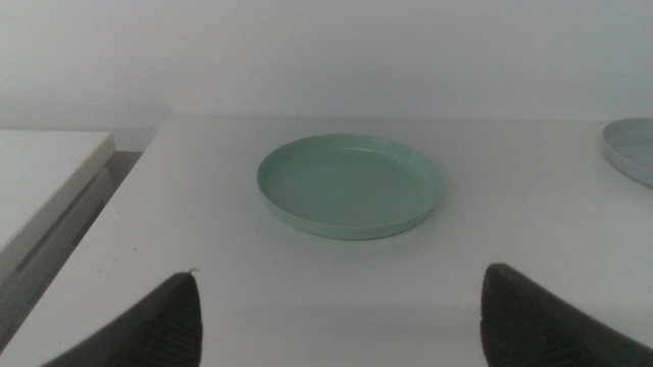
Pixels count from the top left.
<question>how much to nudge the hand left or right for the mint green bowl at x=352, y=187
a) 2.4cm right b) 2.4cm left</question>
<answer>a) 2.4cm right</answer>
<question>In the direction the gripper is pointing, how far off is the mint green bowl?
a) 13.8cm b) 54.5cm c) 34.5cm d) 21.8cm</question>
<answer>c) 34.5cm</answer>
